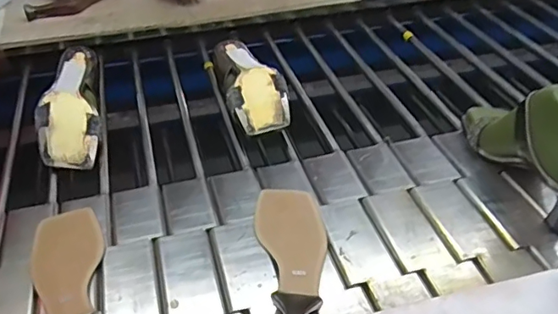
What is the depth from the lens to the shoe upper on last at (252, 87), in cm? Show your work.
Edge pixels: (236, 39), (262, 134)
Real span across the view ≈ 15.0 cm
Span in pixels = √((262 − 236)² + (134 − 39)²) = 98 px
Focal length ≈ 530 px
Depth = focal length × real span ÷ span in pixels = 530 × 15.0 ÷ 98 = 81.1 cm
